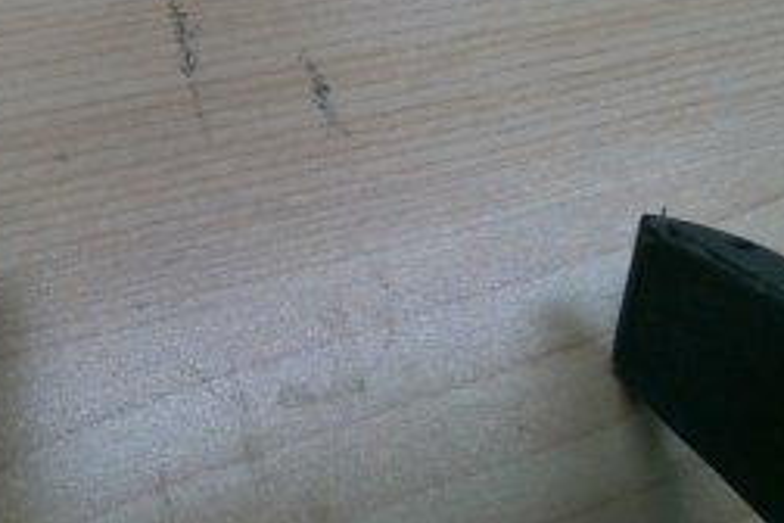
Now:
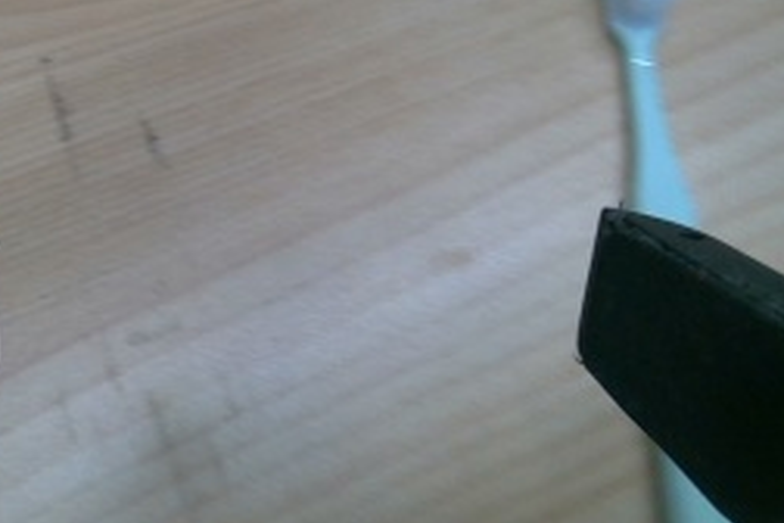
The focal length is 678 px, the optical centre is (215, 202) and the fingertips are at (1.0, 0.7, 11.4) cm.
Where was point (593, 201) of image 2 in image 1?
out of view
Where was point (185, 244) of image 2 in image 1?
[372, 254]
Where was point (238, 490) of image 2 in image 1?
out of view
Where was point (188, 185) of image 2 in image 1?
[377, 164]
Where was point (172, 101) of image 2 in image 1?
[352, 41]
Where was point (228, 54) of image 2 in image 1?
out of view
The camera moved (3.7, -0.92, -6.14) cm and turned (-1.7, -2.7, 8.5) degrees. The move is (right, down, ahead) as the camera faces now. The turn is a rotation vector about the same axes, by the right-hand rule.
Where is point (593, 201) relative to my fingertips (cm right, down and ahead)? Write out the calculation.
Match in image 1: out of view, so can't triangulate
Depth by eye ~ 15.7 cm
Right of the camera = (x - centre x) * depth / focal length = (593 - 215) * 15.7 / 678 = 8.8 cm
Down from the camera = (y - centre y) * depth / focal length = (201 - 202) * 15.7 / 678 = 0.0 cm
From the fingertips = (right, down, depth) - fingertips = (8.8, 0.0, 15.7) - (1.0, 0.7, 11.4) = (7.8, -0.7, 4.3) cm
Between the fingers? no
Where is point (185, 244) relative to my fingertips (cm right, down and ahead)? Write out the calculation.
Match in image 1: (372, 254)
Lens distortion: small
Without the rotation = (372, 254) rotated by (1.7, 2.7, -8.5) degrees = (410, 208)
Parallax in x = 410 - 185 = 225 px
Pixels from centre = 410 - 215 = 195 px
Depth = (focal length * move right - pixels from centre * move ahead) / parallax = (678 * 3.7 - 195 * (-6.14)) / 225 = (2508.6 - (-1197.3)) / 225 = 3705.9 / 225 = 16.5 cm
Right of the camera = (x - centre x) * depth / focal length = (185 - 215) * 16.5 / 678 = -0.7 cm
Down from the camera = (y - centre y) * depth / focal length = (244 - 202) * 16.5 / 678 = 1.0 cm
From the fingertips = (right, down, depth) - fingertips = (-0.7, 1.0, 16.5) - (1.0, 0.7, 11.4) = (-1.7, 0.3, 5.1) cm
Between the fingers? no
